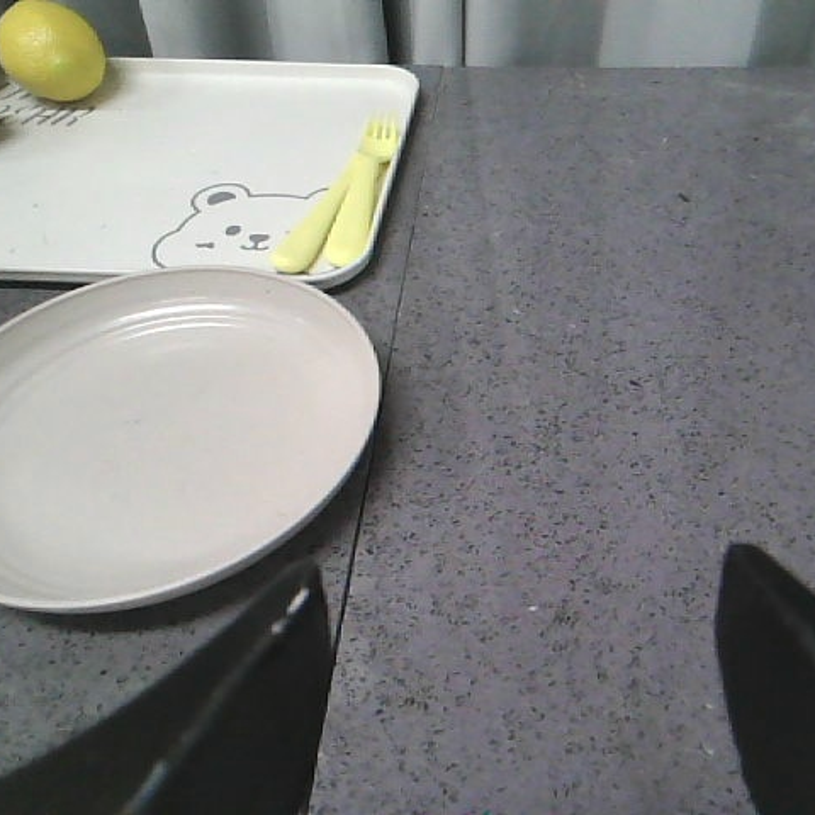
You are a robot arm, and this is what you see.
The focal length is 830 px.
How far ahead of the fingertips is the plate @ column 175, row 415, measured along the gripper's pointing direction?
(a) 26.3cm
(b) 40.4cm
Answer:
(a) 26.3cm
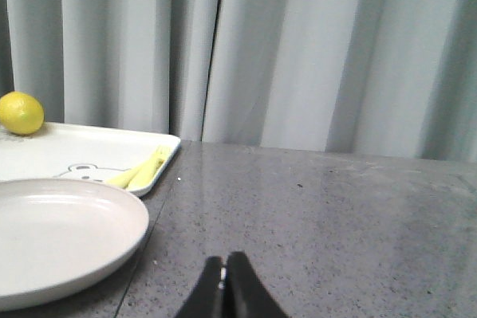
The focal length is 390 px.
How far ahead of the fingertips is the plate @ column 49, row 237, measured along the gripper's pointing direction?
(a) 53.4cm
(b) 85.7cm
(c) 20.7cm
(d) 33.3cm
Answer:
(c) 20.7cm
